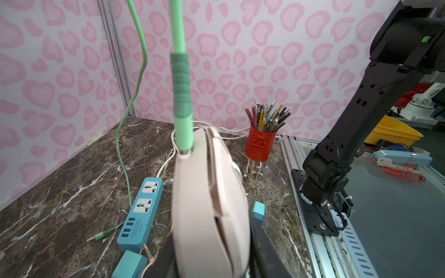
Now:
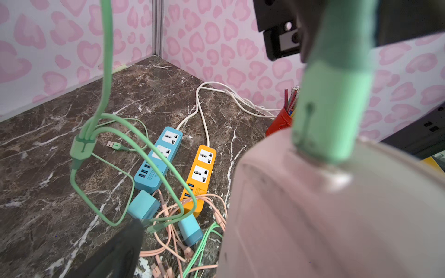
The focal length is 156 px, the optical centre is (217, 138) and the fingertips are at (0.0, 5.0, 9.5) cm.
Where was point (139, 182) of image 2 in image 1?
[123, 243]
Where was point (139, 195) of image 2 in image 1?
[124, 257]
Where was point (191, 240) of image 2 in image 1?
out of view
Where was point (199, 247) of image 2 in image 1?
out of view
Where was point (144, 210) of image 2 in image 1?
[131, 271]
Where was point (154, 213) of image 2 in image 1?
[142, 271]
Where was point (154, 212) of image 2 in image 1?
[143, 270]
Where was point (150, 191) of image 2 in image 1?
[135, 249]
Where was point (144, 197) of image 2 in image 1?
[129, 258]
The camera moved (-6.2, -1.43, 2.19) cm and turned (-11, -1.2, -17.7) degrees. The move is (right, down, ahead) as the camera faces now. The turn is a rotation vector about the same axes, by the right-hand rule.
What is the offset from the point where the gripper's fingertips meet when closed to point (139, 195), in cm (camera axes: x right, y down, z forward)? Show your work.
Match in image 1: (124, 257)
Lens distortion: small
Corrected for the turn = (124, 257) rotated by (11, 1.2, 17.7) degrees = (113, 186)
Shift in x = 113 - 139 = -26 px
Pixels from centre = 113 - 217 = -104 px
Depth = (focal length * move right - pixels from centre * move ahead) / shift = (156 * (-6.2) - (-104) * 2.19) / (-26) = (-967.2 - (-227.76)) / (-26) = -739.44 / (-26) = 28.4 cm
Right of the camera ~ -14.2 cm
Down from the camera ~ 9.8 cm
From the fingertips = (right, down, depth) - fingertips = (-14.2, 9.8, 28.4) - (0.0, 5.0, 9.5) = (-14.2, 4.8, 18.9) cm
Between the fingers? no
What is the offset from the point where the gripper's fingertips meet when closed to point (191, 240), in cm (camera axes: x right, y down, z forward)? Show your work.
Match in image 1: out of view, so can't triangulate
Depth by eye ~ 26.9 cm
Right of the camera ~ -4.4 cm
Down from the camera ~ 16.5 cm
From the fingertips = (right, down, depth) - fingertips = (-4.4, 16.5, 26.9) - (0.0, 5.0, 9.5) = (-4.4, 11.5, 17.4) cm
Between the fingers? no
